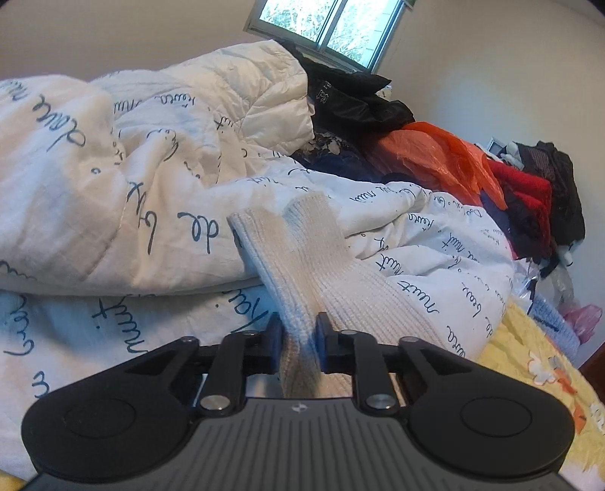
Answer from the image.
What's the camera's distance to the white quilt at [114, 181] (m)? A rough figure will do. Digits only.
0.10
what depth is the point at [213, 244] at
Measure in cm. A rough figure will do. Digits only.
14
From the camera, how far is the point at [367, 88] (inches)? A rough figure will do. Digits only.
25
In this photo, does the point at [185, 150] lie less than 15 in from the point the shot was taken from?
yes
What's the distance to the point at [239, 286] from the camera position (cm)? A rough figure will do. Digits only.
15
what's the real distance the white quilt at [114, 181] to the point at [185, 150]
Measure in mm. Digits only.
74
